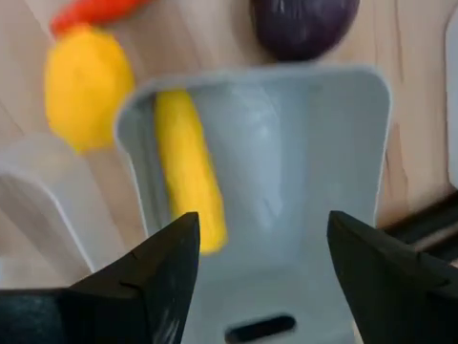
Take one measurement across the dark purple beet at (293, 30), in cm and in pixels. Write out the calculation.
Actual size ≈ 5.1 cm
Endpoints: (255, 30), (347, 30)
Size in pixels = 347 - 255 = 92 px
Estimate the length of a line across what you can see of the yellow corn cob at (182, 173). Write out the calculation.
Actual size ≈ 3.1 cm
Endpoints: (165, 177), (212, 167)
Size in pixels = √((212 - 165)² + (177 - 167)²) = 48 px
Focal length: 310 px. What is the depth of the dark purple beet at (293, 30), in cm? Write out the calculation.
Distance = focal length · actual size / size in pixels = 310 · 5.1 / 92 = 17.2 cm
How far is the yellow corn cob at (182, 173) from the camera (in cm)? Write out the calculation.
Distance = focal length · actual size / size in pixels = 310 · 3.1 / 48 = 20.0 cm
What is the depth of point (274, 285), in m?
0.269
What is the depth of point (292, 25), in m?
0.163
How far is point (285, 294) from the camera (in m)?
0.259
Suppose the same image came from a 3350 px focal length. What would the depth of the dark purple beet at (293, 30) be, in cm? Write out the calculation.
Distance = focal length · actual size / size in pixels = 3350 · 5.1 / 92 = 185.7 cm
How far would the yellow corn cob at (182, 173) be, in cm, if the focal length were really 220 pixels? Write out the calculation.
Distance = focal length · actual size / size in pixels = 220 · 3.1 / 48 = 14.2 cm
